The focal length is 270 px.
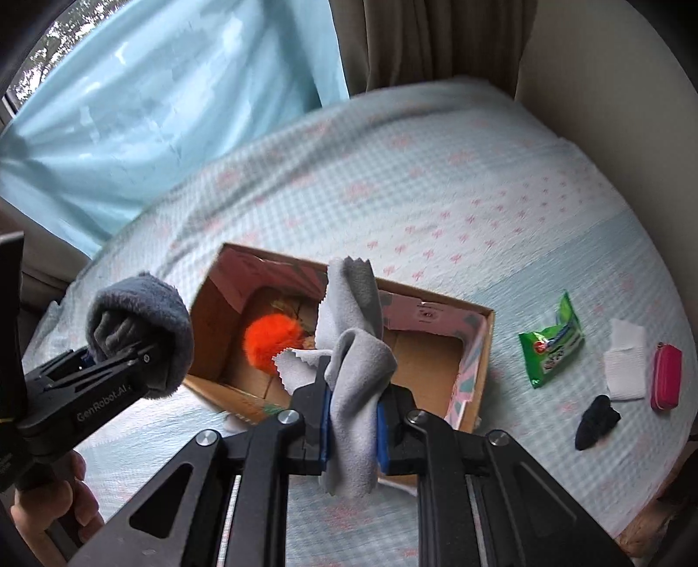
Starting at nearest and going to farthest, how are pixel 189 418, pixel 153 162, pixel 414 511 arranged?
1. pixel 414 511
2. pixel 189 418
3. pixel 153 162

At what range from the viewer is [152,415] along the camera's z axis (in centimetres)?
34.1

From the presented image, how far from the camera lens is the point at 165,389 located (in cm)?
15.2

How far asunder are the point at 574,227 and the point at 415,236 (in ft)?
0.972

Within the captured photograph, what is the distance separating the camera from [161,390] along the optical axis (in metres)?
0.151

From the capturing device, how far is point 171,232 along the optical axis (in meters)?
0.479

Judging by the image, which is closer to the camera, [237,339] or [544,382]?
[544,382]

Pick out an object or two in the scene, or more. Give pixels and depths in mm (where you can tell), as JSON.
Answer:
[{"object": "pink case", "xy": [665, 375]}, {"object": "box", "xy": [480, 345], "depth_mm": 223}, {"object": "light grey cloth", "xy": [356, 375], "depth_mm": 90}, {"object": "bed", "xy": [436, 196], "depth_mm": 395}, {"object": "orange fluffy pompom", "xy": [271, 345], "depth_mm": 288}, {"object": "white folded tissue", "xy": [626, 362]}]

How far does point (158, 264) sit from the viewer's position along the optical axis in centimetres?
45.8

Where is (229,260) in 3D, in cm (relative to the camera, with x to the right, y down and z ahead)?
(-15.3, -4.8, 31.7)

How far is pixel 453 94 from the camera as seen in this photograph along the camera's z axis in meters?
0.469

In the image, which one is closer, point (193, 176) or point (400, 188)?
point (400, 188)

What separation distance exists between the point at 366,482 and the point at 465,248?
1.143 ft

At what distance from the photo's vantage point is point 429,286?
34.5 cm

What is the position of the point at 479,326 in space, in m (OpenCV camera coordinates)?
(0.129, 0.028, 0.243)

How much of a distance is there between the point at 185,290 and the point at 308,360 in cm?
40.6

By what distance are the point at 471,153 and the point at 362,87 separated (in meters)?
0.414

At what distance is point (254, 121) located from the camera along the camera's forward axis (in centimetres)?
67.5
